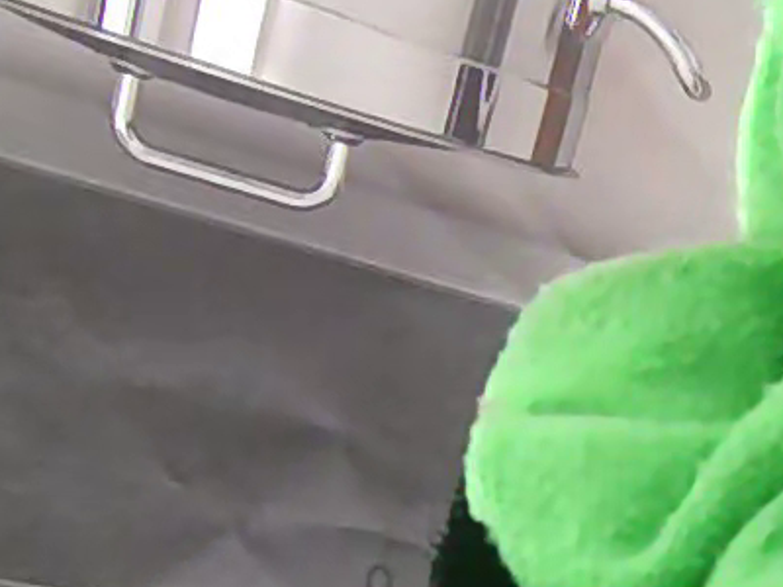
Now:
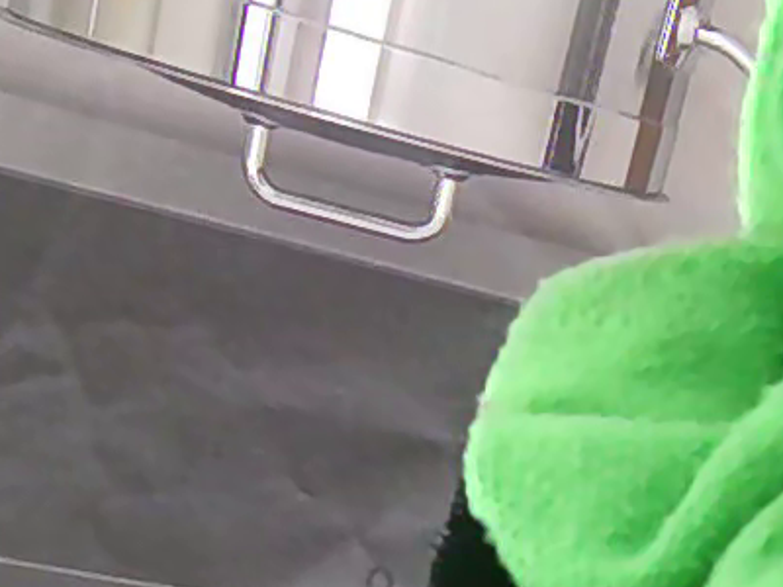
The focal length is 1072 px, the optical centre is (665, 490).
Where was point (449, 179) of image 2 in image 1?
[341, 142]
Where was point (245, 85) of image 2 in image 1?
[113, 29]
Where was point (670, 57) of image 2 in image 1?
[581, 24]
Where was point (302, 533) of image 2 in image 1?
[173, 525]
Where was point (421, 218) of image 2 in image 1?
[310, 184]
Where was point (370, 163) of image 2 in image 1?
[254, 121]
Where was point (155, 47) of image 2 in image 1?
out of view
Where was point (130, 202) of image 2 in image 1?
out of view
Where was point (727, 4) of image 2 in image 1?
out of view
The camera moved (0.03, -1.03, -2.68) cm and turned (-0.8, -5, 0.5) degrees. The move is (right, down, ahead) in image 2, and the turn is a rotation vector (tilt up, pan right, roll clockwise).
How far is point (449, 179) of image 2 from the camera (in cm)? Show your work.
In image 1: (341, 142)
Lens distortion: small
Corrected for the turn = (341, 142) rotated by (0.8, 5, -0.5) degrees = (436, 136)
Disparity in y = 136 - 179 = -43 px
Pixels from centre = 136 - 490 = -354 px
Depth = (focal length · move down - pixels from centre · move ahead) / disparity = (1072 · (-1.03) - (-354) · (-2.68)) / (-43) = (-1104.16 - 948.72) / (-43) = -2052.88 / (-43) = 47.7 cm
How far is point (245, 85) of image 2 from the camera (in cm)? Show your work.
In image 1: (113, 29)
Lens distortion: small
Corrected for the turn = (113, 29) rotated by (0.8, 5, -0.5) degrees = (220, 34)
Disparity in y = 34 - 85 = -51 px
Pixels from centre = 34 - 490 = -456 px
Depth = (focal length · move down - pixels from centre · move ahead) / disparity = (1072 · (-1.03) - (-456) · (-2.68)) / (-51) = (-1104.16 - 1222.08) / (-51) = -2326.24 / (-51) = 45.6 cm
